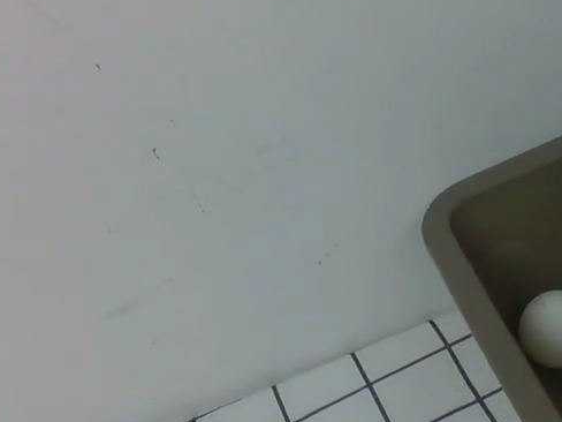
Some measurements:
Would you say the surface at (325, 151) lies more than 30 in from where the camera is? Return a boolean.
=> False
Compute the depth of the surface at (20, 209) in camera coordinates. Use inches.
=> Roughly 19.4 in.
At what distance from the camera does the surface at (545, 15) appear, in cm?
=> 49.2 cm or so.
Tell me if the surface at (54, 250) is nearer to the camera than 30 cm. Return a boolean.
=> False
